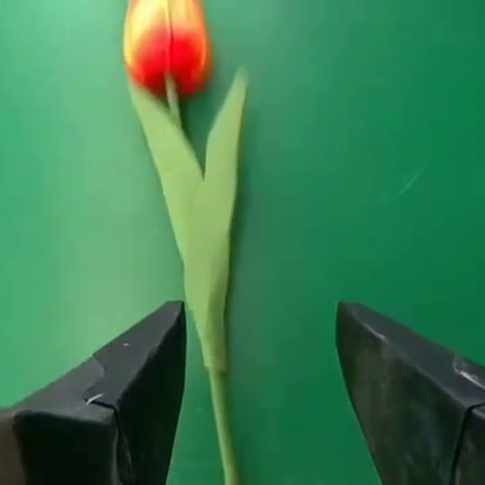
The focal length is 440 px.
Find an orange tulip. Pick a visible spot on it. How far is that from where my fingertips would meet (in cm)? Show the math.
Where the fingertips would meet: pixel (261, 323), depth: about 11.0 cm
Orange tulip: pixel (167, 39), depth: about 15.7 cm
Forward = object depth - fingertip depth = 15.7 - 11.0 = 4.7 cm
Right of the fingertips: about -3.0 cm
Down from the fingertips: about -9.4 cm
Straight-line distance = sqrt(forward^2 + right^2 + down^2) = sqrt(4.7^2 + (-3.0)^2 + (-9.4)^2) = 10.9 cm
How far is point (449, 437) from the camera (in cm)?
6.2
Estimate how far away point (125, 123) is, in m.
0.178
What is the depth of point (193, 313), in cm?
14.9
